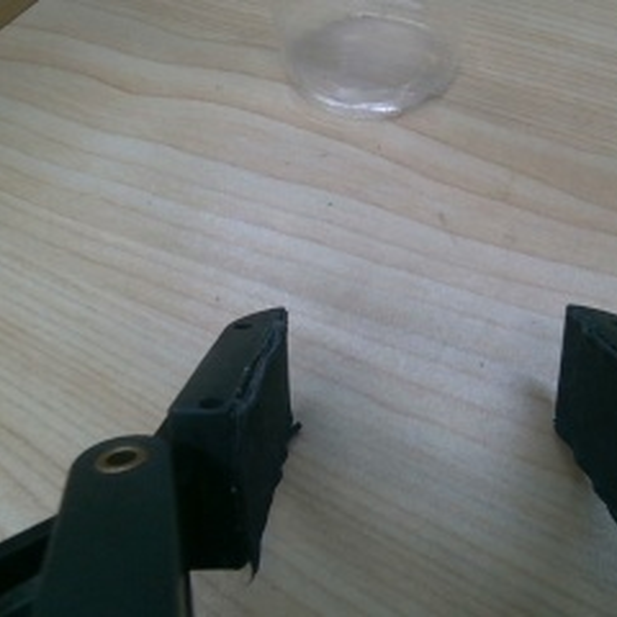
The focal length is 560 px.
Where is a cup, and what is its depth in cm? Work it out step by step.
Position in the image: (368, 47)
Edge pixels: (284, 59), (456, 59)
Span in pixels = 456 − 284 = 172 px
Real span ≈ 5.0 cm
Depth = focal length × real span ÷ span in pixels = 560 × 5.0 ÷ 172 = 16.3 cm
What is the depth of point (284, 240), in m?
0.131
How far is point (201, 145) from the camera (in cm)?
14.6
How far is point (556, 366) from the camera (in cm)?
11.5
